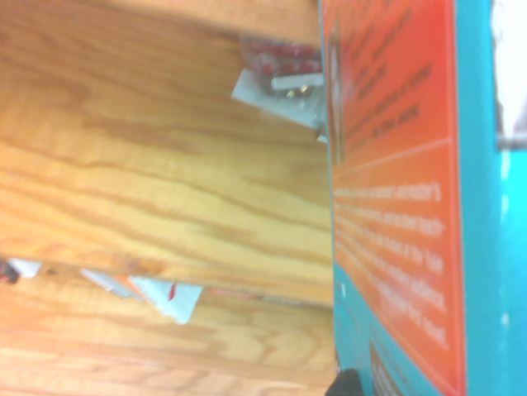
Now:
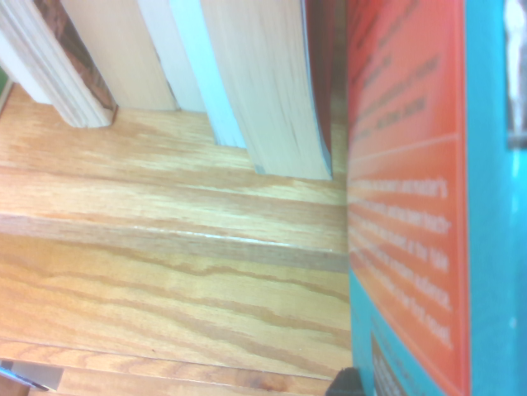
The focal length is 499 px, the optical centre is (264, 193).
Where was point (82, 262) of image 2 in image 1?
out of view
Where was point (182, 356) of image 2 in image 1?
[59, 238]
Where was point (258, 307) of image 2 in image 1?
[141, 199]
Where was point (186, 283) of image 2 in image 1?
[68, 173]
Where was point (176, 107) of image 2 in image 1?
out of view
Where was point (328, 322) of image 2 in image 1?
[208, 217]
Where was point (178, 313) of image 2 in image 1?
[58, 199]
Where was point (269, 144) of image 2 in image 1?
out of view
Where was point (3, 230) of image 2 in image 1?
out of view
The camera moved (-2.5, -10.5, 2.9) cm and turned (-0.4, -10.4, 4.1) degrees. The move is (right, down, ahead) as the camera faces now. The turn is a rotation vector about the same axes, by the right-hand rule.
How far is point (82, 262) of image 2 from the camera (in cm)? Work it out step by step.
Same point in image 1: out of view, so can't triangulate
Estimated depth: about 51.9 cm
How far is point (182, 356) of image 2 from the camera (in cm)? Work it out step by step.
Same point in image 1: (59, 238)
Lens distortion: small
Corrected for the turn = (59, 238) rotated by (0.4, 10.4, -4.1) degrees = (162, 243)
Disparity in y = 243 - 356 = -113 px
Pixels from centre = 243 - 193 = 50 px
Depth = (focal length * move down - pixels from centre * move ahead) / disparity = (499 * (-10.5) - 50 * 2.9) / (-113) = (-5239.5 - 145) / (-113) = -5384.5 / (-113) = 47.7 cm
